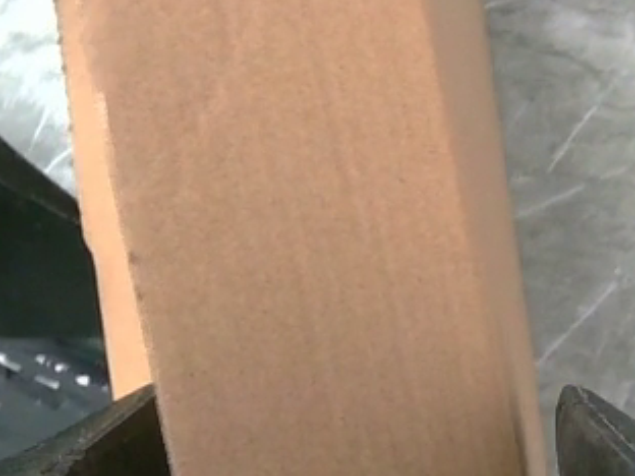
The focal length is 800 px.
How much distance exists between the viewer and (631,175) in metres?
0.30

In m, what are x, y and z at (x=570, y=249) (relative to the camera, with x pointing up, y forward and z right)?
(-0.004, 0.306, 0.099)

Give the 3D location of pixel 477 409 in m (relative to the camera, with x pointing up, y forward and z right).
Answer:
(-0.025, 0.115, 0.024)

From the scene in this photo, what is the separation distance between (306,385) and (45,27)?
329 mm

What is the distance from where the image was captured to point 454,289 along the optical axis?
0.12 m

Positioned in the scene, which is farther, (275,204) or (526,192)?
(526,192)

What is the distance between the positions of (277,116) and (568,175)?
0.22 meters

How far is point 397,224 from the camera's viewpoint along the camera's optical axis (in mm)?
116

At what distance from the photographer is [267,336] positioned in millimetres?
112

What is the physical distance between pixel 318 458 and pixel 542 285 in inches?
8.59

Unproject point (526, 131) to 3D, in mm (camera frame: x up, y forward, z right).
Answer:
(42, 315, 83)

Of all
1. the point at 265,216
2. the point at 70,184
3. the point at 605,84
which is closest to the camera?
the point at 265,216

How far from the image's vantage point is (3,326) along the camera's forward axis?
23.3 centimetres

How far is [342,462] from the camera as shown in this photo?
109 millimetres

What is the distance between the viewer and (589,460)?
0.12 meters

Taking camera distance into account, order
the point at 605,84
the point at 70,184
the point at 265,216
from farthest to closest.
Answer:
the point at 70,184
the point at 605,84
the point at 265,216

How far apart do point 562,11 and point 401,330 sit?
0.24 m

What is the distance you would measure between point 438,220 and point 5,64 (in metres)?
0.34

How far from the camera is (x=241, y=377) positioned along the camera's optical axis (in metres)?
0.11

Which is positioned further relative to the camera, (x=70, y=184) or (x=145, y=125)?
(x=70, y=184)

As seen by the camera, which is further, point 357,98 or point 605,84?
point 605,84

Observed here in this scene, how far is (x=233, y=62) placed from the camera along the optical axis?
0.12m
